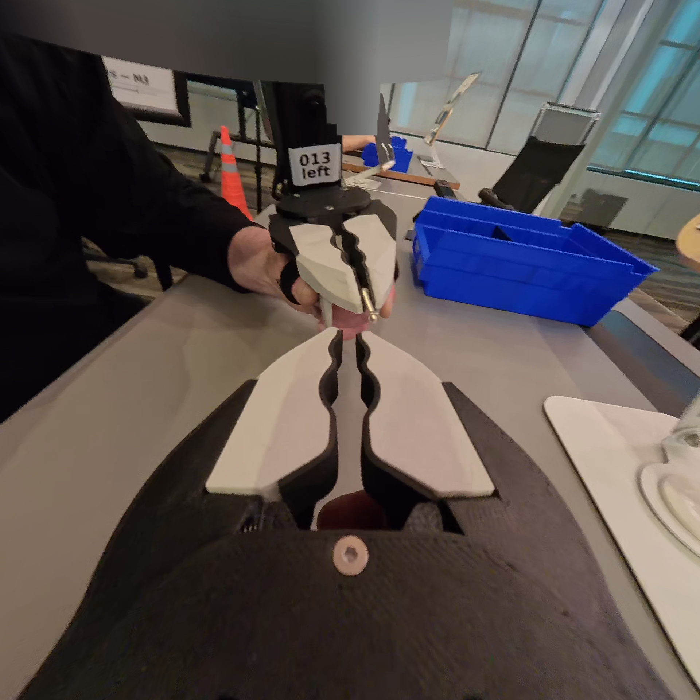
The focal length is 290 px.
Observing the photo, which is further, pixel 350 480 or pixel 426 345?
pixel 426 345

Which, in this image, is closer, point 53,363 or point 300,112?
point 300,112

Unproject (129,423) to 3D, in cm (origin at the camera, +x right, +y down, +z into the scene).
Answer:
(-16.2, 5.4, 21.6)

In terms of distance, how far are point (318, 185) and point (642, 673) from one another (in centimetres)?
28.0

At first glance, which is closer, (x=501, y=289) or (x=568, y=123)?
(x=501, y=289)

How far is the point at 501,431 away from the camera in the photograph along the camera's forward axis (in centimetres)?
7.9

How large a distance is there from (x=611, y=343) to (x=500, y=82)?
524.4 cm

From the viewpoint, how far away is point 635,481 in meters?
0.241

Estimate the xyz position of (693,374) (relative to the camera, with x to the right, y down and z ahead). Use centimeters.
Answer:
(46.3, 3.3, 39.5)

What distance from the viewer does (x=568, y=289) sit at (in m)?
0.410

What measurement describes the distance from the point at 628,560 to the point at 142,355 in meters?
0.404

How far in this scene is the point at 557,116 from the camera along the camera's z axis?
143.5cm

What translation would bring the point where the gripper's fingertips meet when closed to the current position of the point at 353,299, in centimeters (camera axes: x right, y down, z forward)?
(0.1, -1.8, 0.8)

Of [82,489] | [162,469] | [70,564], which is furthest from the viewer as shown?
[82,489]

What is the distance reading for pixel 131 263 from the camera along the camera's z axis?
181.4 cm

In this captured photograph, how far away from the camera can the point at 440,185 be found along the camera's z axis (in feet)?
2.826

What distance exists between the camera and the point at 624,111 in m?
3.800

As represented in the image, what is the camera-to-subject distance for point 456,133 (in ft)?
14.132

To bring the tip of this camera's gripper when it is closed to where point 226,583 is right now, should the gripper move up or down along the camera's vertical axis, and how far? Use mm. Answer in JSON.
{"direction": "down", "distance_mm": 45}

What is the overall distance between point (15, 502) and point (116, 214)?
29.2 cm

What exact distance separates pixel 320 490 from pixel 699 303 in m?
4.454

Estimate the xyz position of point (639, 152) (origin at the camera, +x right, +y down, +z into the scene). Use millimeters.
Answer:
(3989, -2724, 4045)

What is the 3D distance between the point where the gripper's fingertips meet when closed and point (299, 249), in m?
0.072

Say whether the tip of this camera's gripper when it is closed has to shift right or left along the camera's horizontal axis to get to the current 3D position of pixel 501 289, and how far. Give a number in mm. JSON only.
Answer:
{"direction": "right", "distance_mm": 218}

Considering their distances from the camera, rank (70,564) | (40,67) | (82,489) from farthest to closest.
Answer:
(40,67) > (82,489) > (70,564)

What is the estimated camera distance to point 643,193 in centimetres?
417.8

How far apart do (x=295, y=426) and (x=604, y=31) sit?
19.582 ft
